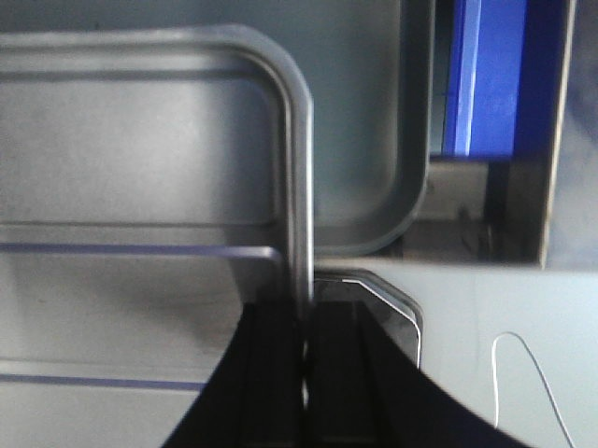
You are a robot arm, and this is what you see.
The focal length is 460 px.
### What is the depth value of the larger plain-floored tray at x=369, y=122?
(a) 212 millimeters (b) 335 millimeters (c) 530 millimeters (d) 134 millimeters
a

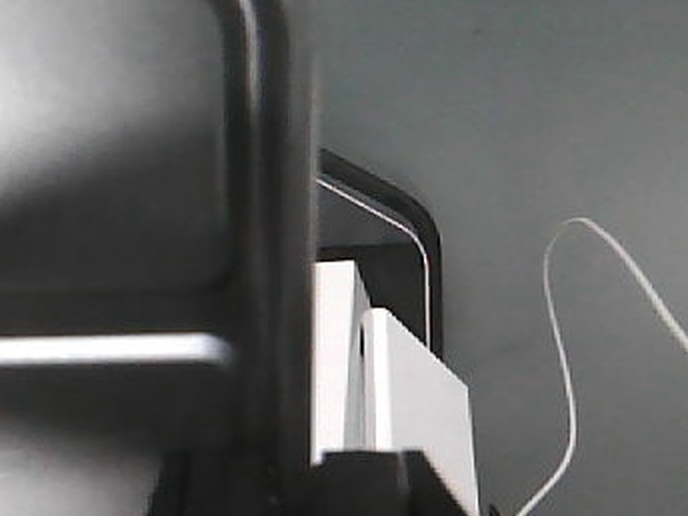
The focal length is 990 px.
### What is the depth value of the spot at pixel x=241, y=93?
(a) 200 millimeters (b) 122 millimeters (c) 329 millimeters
b

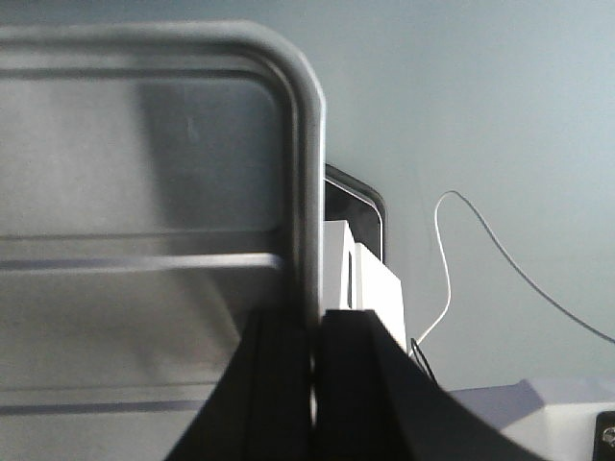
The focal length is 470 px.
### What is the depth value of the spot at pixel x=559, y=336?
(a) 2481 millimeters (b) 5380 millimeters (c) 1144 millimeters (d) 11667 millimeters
c

